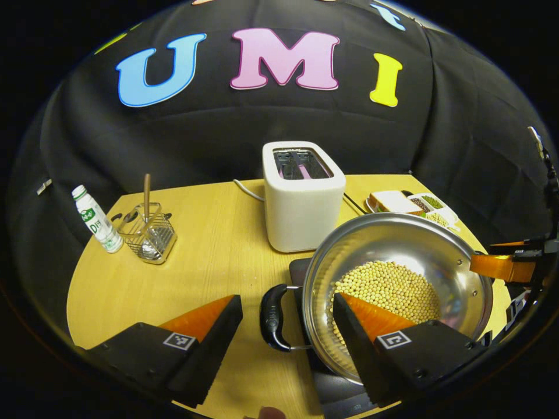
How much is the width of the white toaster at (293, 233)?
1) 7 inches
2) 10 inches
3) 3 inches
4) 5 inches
4) 5 inches
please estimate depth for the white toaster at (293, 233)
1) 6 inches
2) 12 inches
2) 12 inches
